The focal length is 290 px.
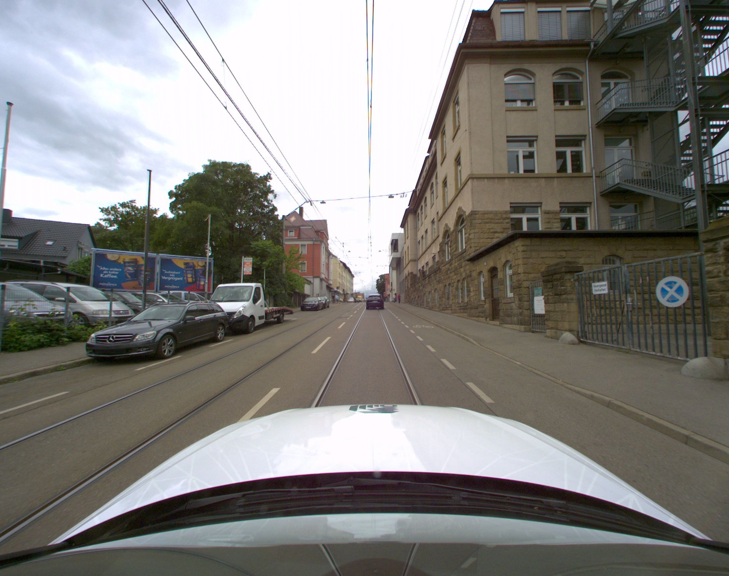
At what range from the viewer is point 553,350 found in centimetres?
740

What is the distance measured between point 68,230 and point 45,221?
2645 mm

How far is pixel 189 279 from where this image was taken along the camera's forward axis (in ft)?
80.0

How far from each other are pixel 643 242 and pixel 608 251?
134 centimetres

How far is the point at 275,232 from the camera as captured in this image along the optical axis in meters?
32.9

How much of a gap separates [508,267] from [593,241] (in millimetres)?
3027

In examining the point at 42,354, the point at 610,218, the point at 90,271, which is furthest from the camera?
the point at 90,271

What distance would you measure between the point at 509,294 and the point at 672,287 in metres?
6.63

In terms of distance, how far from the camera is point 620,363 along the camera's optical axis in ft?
19.0

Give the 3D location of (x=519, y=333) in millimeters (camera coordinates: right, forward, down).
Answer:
(5551, 10386, 1597)

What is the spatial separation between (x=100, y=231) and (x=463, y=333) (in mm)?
50242

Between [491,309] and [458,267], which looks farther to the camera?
[458,267]

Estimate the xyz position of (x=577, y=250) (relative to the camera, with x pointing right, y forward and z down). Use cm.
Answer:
(801, 1093, -137)

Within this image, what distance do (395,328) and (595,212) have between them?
13.2 metres

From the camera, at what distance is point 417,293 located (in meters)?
36.1

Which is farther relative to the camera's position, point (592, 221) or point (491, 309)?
point (592, 221)

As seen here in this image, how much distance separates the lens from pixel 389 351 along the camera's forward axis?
7949mm

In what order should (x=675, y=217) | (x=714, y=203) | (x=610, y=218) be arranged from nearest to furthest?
(x=714, y=203) < (x=675, y=217) < (x=610, y=218)

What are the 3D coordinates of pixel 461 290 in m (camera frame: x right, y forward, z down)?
(6.12, 18.41, 0.19)

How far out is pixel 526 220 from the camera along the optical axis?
780 inches

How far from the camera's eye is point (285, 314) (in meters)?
19.1

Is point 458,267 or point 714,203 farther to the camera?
point 458,267

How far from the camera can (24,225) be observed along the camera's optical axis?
31.7 m
